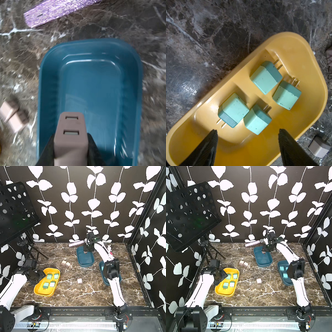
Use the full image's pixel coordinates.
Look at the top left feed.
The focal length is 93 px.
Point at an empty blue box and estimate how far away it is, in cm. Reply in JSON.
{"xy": [96, 86], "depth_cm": 20.7}
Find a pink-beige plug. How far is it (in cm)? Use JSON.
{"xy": [70, 129], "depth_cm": 8.4}
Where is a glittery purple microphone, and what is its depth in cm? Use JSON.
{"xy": [60, 10], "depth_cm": 22.9}
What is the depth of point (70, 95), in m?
0.227
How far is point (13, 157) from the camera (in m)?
0.291
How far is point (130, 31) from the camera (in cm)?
18.7
